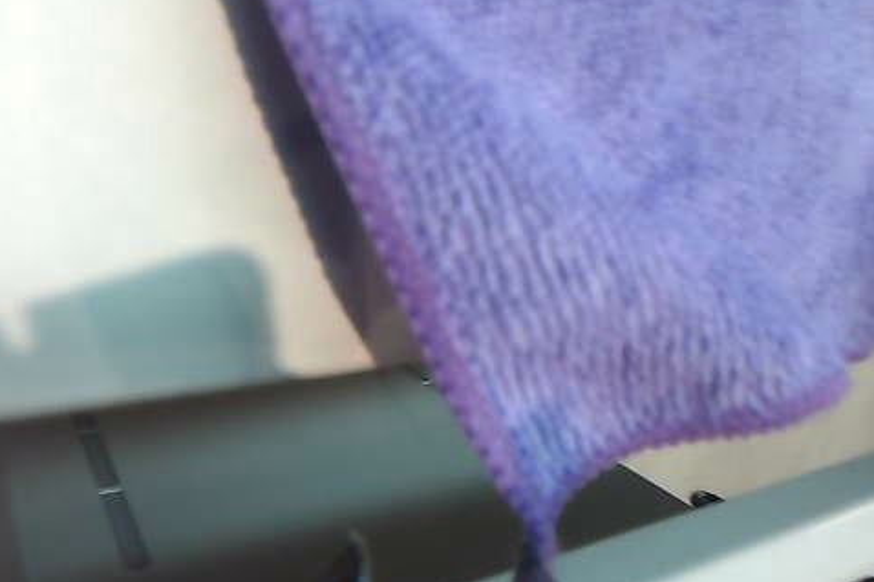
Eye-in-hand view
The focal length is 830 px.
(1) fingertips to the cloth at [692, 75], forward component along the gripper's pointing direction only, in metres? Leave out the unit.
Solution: 0.063
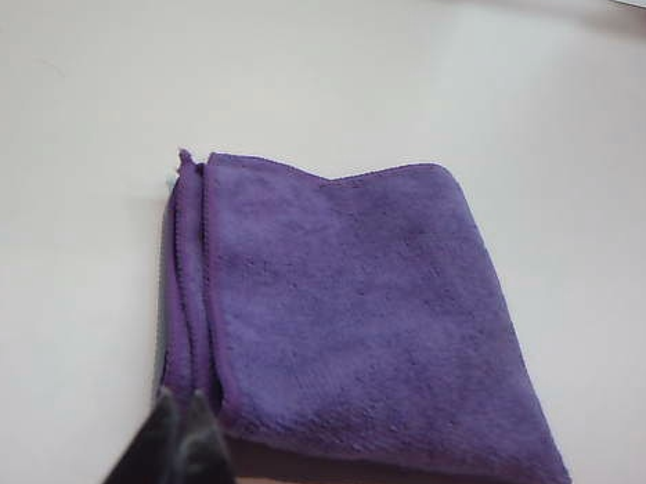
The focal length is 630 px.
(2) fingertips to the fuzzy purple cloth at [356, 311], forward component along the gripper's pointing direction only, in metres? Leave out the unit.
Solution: 0.124
